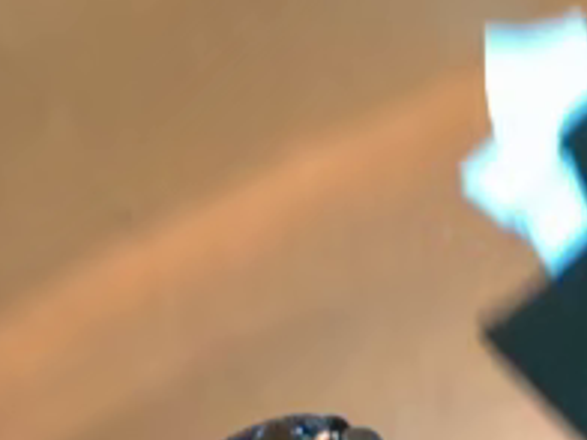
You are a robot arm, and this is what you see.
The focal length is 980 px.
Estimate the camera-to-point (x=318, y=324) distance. 69.4 centimeters
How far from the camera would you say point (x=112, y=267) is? 80.5 centimeters
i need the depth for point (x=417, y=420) 62.4 centimeters
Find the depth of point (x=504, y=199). 69.4 centimeters
